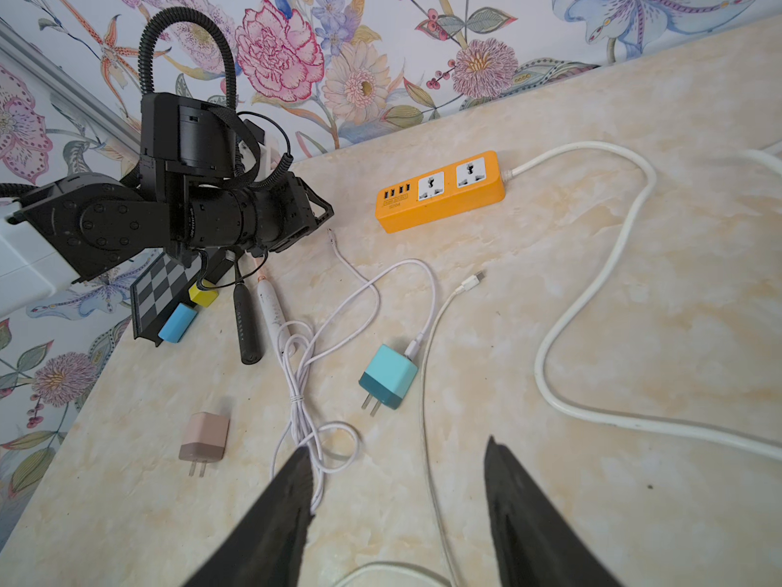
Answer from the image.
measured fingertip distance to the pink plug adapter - 38.5 cm
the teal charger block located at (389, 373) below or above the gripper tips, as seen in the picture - above
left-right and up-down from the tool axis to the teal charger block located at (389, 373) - left: 1.2 cm; down: 12.9 cm
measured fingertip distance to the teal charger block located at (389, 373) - 22.6 cm
